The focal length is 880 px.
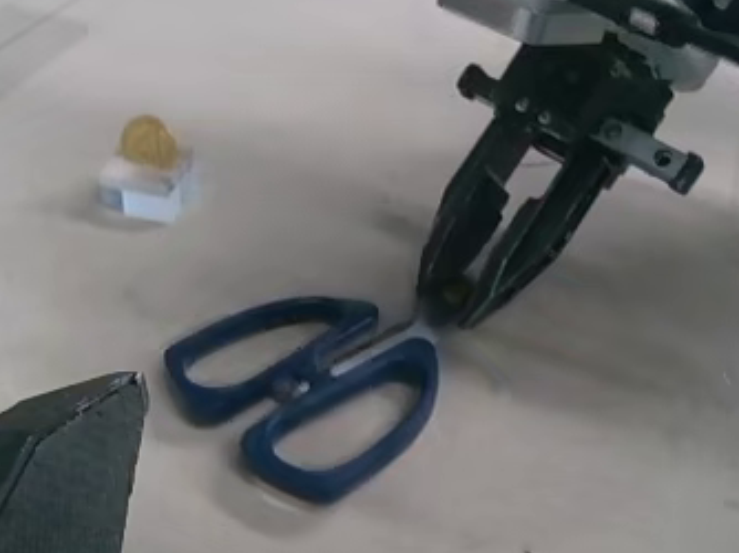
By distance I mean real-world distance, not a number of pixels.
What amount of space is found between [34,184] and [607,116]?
22.6cm

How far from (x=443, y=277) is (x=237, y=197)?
9.7 centimetres

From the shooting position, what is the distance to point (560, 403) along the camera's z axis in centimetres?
28.6

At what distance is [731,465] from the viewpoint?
0.893ft

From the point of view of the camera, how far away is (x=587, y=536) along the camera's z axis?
0.248 metres

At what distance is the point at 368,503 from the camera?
0.827 ft

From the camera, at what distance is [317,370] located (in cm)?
28.7

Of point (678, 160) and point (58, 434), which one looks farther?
point (678, 160)

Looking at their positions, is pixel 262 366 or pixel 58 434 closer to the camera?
pixel 58 434

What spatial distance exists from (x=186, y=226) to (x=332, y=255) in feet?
0.192

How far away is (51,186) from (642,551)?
0.264 m

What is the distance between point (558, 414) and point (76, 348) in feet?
0.530

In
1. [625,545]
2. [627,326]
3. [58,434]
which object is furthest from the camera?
[627,326]

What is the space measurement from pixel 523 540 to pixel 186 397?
0.112 meters

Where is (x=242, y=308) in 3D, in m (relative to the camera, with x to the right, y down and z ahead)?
(-0.045, 0.012, 0.311)

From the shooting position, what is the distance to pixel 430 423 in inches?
10.90

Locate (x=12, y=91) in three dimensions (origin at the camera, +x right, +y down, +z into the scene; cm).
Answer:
(-16.7, -8.6, 41.5)

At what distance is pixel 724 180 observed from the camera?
40.1 cm

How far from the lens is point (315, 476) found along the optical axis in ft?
0.831

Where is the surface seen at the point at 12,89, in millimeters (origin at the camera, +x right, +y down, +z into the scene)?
(-167, -88, 417)

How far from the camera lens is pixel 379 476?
260 mm

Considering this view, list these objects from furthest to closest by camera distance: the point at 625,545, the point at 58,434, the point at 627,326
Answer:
the point at 627,326 > the point at 625,545 > the point at 58,434
